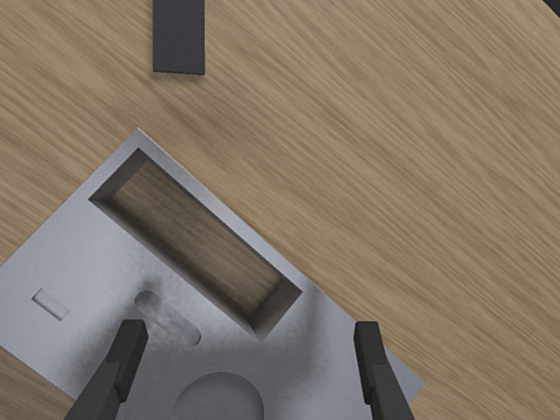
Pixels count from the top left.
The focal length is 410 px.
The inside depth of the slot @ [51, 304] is 0.3 centimetres.
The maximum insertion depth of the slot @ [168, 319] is 0.5 centimetres.
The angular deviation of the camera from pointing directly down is 13 deg.
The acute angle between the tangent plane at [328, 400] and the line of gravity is 90 deg.
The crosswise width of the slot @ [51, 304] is 0.6 centimetres.
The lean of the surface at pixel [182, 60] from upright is 90 deg.
